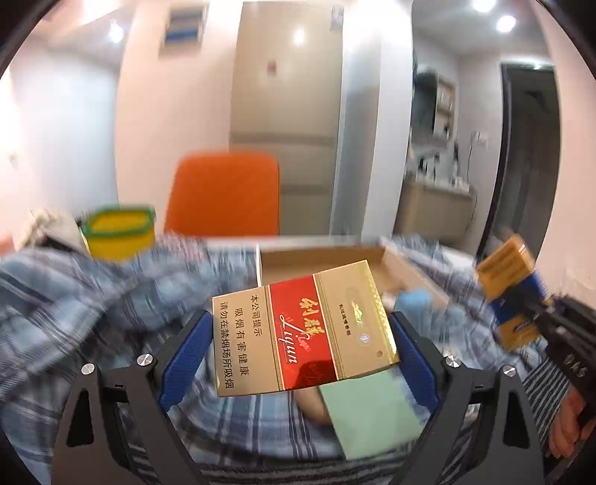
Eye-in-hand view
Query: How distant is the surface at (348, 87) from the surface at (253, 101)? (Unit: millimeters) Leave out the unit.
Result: 889
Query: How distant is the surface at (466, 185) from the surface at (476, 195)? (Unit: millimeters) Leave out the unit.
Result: 129
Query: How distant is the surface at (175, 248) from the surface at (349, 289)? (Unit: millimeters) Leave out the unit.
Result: 347
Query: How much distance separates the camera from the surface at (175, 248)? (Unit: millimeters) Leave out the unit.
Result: 358
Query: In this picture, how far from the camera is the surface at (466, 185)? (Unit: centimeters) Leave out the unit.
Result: 151.6
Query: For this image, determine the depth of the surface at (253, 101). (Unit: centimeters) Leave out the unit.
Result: 85.5
